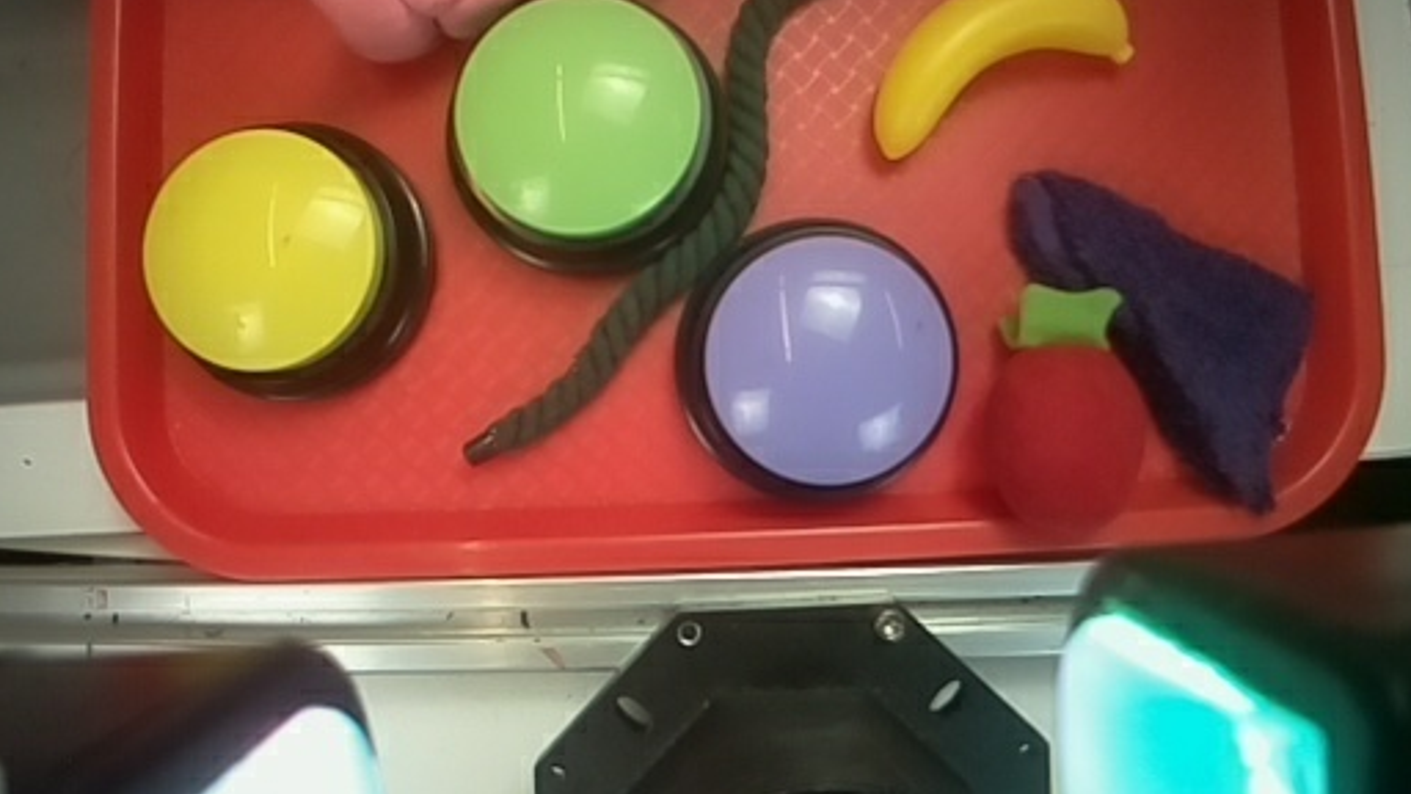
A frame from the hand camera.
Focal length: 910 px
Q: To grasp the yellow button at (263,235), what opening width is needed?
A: 2.8 inches
